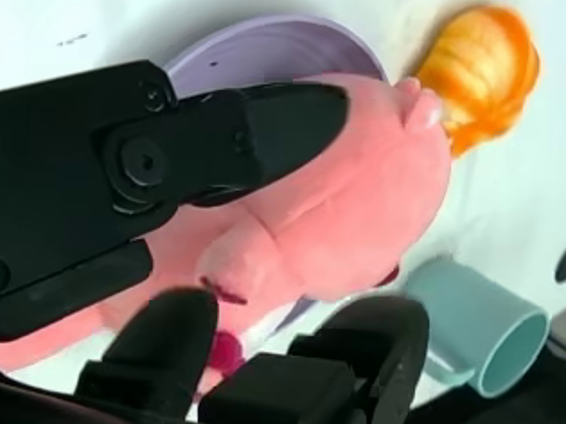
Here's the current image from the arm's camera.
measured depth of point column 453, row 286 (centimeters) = 53.4
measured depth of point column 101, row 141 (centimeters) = 8.9
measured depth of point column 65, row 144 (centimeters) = 8.6
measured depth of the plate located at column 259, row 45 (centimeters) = 35.0
